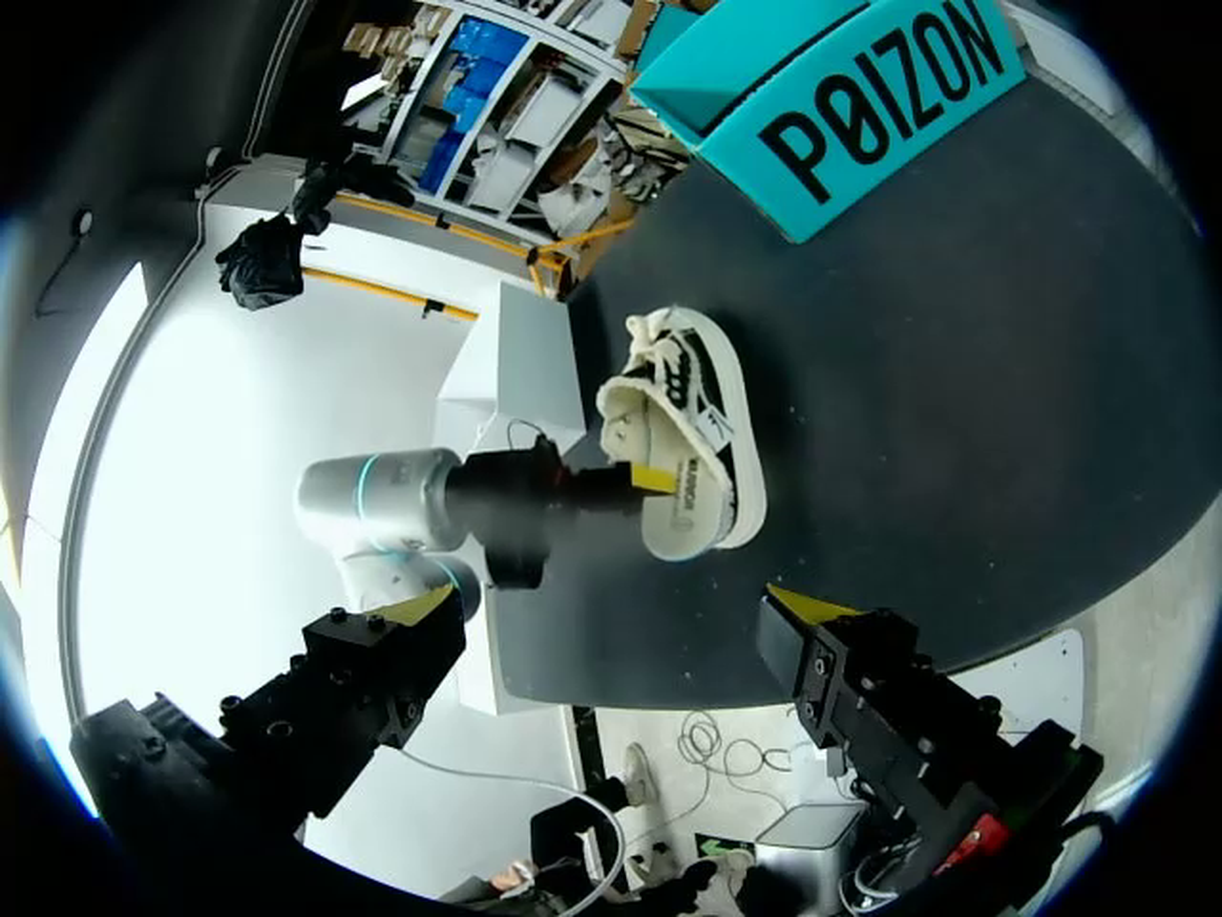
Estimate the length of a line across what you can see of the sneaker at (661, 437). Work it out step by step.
Physical size ≈ 13.1 cm
Endpoints: (604, 449), (748, 419)
Apparent size = √((748 - 604)² + (449 - 419)²) = 147 px
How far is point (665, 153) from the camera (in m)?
1.347
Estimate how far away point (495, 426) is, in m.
0.531
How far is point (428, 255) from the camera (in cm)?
189.6
